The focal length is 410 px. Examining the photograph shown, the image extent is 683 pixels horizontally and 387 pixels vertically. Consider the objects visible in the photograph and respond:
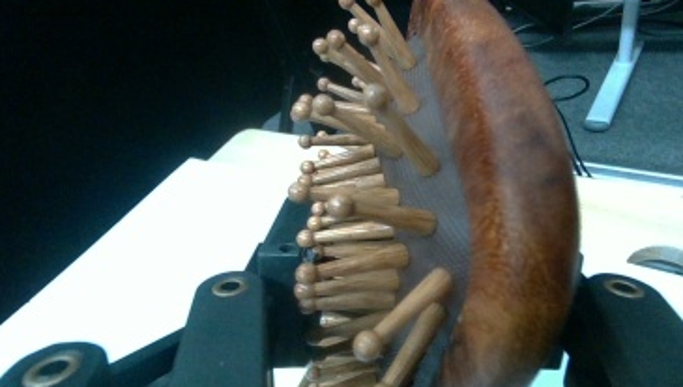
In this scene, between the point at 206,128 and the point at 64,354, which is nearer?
the point at 64,354

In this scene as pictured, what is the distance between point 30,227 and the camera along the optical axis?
955 mm

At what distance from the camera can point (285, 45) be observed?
131.3cm

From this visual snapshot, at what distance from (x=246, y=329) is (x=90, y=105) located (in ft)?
3.706

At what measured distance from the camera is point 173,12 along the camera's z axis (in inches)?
43.29

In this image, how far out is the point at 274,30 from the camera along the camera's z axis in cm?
128.6

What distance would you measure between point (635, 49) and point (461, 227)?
69.33 inches

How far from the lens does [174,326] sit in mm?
361

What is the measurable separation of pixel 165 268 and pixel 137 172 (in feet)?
2.628

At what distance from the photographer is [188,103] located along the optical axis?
119.7cm

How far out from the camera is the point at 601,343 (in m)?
0.060

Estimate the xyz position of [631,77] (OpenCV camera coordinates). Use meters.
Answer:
(0.981, -0.393, 1.324)

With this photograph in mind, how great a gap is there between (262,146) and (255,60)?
0.900 metres

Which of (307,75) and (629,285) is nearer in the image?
(629,285)

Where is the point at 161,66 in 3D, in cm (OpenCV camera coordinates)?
(-47.9, -34.1, 111.2)

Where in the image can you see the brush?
[470, 217]

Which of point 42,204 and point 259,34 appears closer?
point 42,204

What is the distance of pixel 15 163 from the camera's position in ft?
2.986
